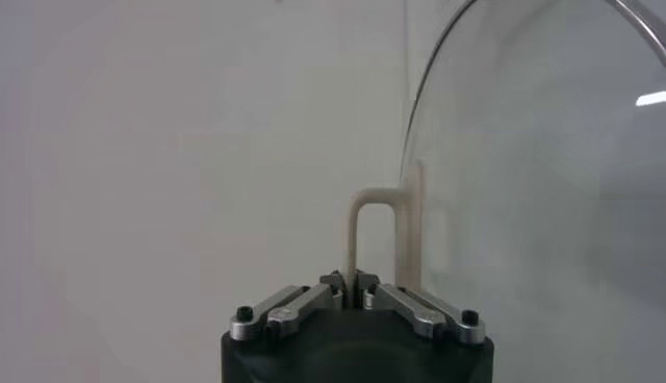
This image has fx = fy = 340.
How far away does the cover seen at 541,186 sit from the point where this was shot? approximately 24.6 cm
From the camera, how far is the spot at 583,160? approximately 20.7 cm
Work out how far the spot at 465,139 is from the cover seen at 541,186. approximately 12.9 cm
